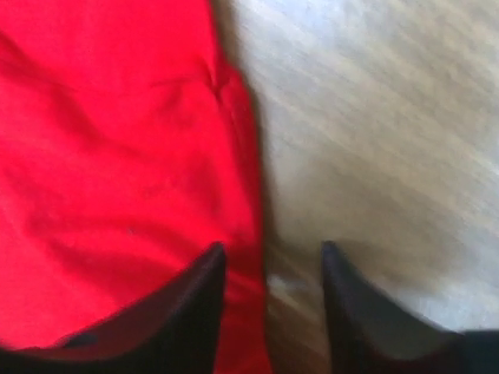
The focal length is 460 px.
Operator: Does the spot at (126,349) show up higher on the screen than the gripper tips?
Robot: no
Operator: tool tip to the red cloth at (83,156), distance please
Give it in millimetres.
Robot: 71 mm
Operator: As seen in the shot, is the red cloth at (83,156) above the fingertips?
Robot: yes
